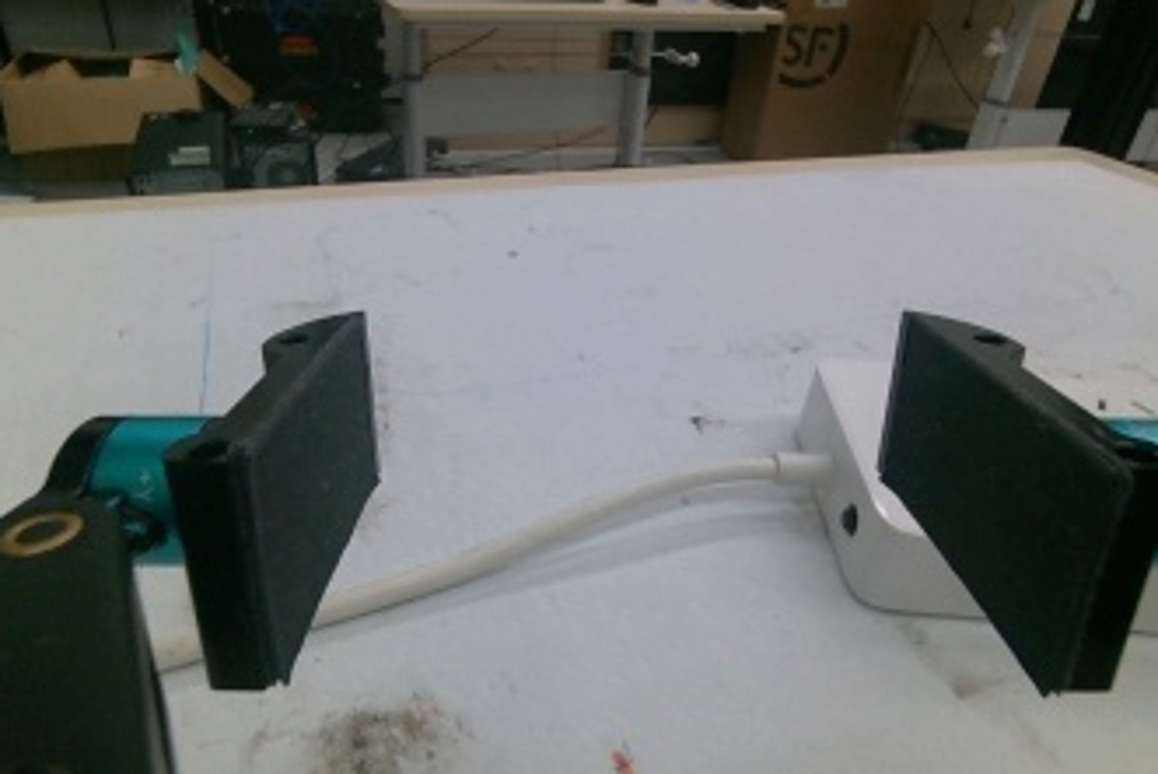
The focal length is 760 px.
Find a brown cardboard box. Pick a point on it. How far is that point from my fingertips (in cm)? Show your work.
Where the fingertips would meet: at (631, 367), depth ≈ 11.2 cm
Brown cardboard box: at (823, 68), depth ≈ 259.5 cm
Forward = object depth - fingertip depth = 259.5 - 11.2 = 248.3 cm
Right of the fingertips ≈ 88.0 cm
Down from the fingertips ≈ -98.1 cm
Total distance = √(forward² + right² + down²) = √(248.3² + 88.0² + (-98.1)²) = 281.1 cm
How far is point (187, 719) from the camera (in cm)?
17.2
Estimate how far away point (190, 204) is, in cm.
43.0
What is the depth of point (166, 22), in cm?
271.7
